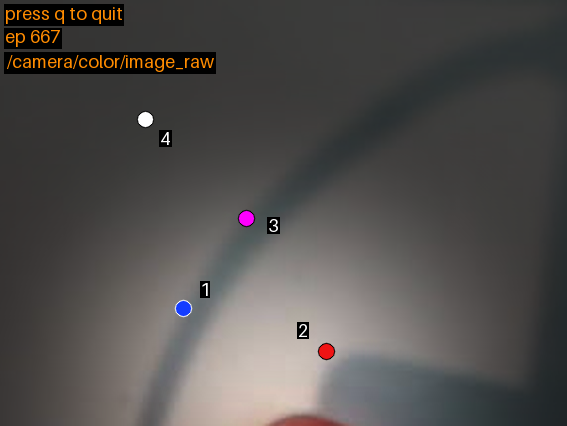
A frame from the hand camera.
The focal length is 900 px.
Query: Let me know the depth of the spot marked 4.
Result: 10.5 cm, roughly.
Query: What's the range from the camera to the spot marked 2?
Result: Roughly 9.8 cm.
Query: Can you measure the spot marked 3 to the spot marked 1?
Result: Just about 1.4 cm.
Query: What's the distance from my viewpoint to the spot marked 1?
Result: 10.7 cm.
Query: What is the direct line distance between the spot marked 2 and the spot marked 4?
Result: It comes to 3.3 cm.
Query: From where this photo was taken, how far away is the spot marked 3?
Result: Around 10.0 cm.
